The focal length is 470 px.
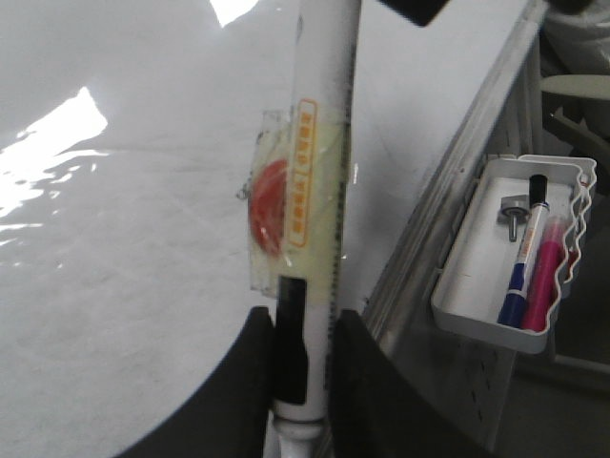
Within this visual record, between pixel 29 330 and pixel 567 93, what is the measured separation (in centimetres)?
76.5

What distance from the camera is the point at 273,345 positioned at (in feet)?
0.319

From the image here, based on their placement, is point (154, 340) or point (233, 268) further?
point (233, 268)

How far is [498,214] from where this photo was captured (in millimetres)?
453

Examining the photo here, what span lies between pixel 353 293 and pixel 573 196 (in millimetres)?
338

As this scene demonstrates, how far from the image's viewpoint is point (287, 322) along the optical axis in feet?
0.353

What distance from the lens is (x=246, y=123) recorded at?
0.230 metres

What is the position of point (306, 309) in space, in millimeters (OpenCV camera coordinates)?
(0, 23, 107)

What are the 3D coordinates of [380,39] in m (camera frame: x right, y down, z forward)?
(0.048, -0.109, 0.303)

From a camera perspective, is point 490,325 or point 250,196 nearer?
point 250,196

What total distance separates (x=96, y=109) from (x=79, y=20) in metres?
0.050

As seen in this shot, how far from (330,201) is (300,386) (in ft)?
0.139

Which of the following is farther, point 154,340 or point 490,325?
point 490,325

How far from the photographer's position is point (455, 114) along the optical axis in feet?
0.971

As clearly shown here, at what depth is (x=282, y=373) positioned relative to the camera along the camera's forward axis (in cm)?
10.7

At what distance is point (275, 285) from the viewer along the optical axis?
11.3 centimetres

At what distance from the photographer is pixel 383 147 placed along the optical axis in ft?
0.848

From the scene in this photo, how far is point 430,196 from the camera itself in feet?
0.826

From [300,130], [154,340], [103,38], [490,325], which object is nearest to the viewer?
[300,130]

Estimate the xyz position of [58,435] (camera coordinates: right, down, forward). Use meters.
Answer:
(-0.076, 0.070, 0.147)

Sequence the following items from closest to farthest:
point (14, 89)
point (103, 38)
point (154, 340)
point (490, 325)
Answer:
point (154, 340)
point (14, 89)
point (103, 38)
point (490, 325)

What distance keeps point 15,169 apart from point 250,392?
0.492ft

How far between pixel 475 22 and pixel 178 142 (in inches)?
10.29
